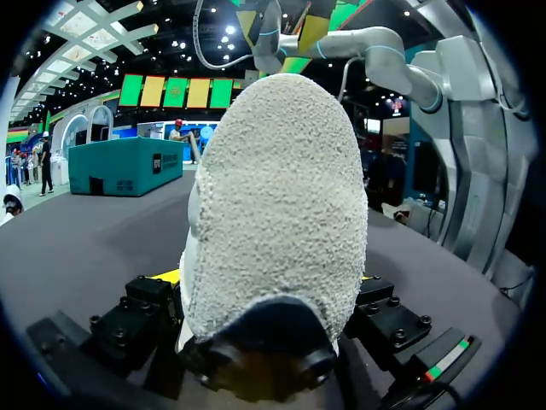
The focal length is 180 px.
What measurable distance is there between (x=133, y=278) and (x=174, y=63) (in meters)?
6.589

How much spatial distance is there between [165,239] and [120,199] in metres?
0.248

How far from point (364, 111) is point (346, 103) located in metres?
0.415

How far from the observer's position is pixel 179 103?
4541 mm

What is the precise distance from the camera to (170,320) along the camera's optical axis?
60 mm

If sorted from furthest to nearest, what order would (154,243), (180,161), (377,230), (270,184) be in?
1. (180,161)
2. (377,230)
3. (154,243)
4. (270,184)

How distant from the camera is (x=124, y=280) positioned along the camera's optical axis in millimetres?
112

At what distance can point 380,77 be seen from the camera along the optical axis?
31.5 centimetres

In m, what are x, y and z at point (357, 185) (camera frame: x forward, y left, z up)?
(0.059, -0.032, 0.007)

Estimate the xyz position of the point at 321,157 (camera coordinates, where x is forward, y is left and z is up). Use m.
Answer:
(0.057, -0.018, 0.015)

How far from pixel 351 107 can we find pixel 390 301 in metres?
2.930

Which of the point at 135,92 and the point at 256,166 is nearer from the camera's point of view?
the point at 256,166

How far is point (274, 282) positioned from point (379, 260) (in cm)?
20.7

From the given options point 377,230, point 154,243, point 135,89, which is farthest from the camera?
point 135,89

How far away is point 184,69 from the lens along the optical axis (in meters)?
4.143

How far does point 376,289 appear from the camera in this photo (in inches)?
2.52

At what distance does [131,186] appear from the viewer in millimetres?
335

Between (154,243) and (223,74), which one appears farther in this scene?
(223,74)

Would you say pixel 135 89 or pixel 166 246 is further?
pixel 135 89

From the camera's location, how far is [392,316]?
47 mm

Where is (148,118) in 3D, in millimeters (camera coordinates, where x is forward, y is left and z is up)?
(4316, 3714, 2708)

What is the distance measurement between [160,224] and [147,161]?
9.29 inches

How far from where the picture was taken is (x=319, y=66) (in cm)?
426.6
